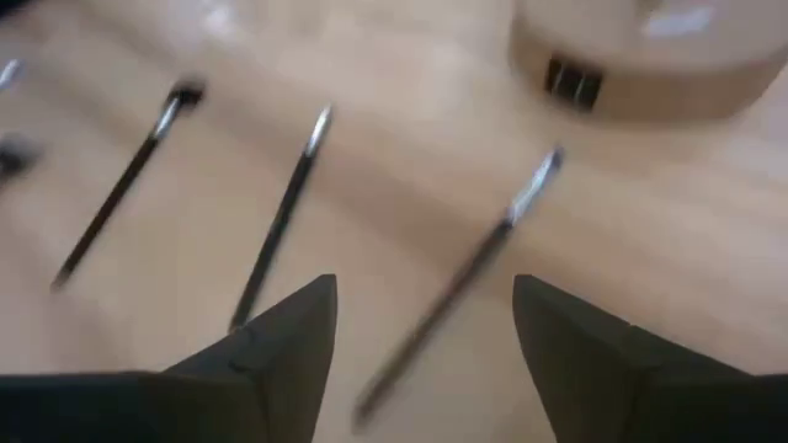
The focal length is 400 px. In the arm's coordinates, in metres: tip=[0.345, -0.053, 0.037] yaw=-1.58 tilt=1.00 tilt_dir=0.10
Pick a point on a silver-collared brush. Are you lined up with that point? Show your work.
Silver-collared brush: pixel (456, 289)
Where the gripper would land if it went straight down: (441, 355)
Error right in the image ≈ 0.008 m
Error up in the image ≈ 0.027 m
Image right, in the arm's axes = (cos(yaw), sin(yaw)) = (cos(-1.58), sin(-1.58)) = (-0.009, -1.000)
Image up, in the arm's axes = (-sin(yaw), cos(yaw)) = (1.000, -0.009)
Move = error right × image right + error up × image up = 0.008 × (-0.009, -1.000) + 0.027 × (1.000, -0.009) = (0.027, -0.008) m
Target = tip + move = (0.345, -0.053) + (0.027, -0.008) = (0.372, -0.061) m
Length of the move = √(0.027² + (-0.008)²) = 0.028 m
Lined up (within 0.02 m)? 0.028 ≥ 0.02, so no
